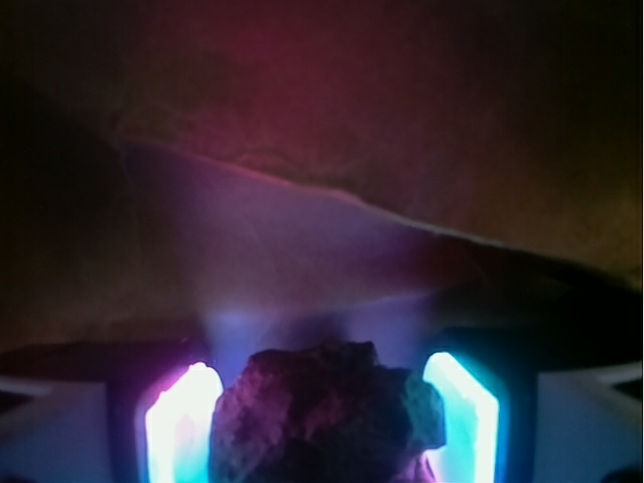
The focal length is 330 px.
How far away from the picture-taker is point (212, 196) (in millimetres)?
92

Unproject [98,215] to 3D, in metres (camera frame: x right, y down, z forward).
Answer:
(-0.063, -0.008, 0.089)

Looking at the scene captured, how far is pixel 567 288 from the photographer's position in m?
0.098

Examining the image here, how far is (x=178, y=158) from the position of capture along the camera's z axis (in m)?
0.092

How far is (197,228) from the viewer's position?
9.1 centimetres

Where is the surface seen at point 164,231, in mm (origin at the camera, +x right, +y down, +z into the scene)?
(-44, -3, 90)

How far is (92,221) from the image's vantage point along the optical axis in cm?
8.9

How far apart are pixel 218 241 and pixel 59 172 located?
0.052m

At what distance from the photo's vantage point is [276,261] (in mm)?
92

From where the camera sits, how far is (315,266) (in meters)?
0.093

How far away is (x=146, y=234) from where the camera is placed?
0.090 meters

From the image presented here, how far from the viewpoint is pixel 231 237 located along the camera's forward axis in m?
0.091

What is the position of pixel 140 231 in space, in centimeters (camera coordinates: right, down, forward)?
(-5.1, -0.3, 9.0)
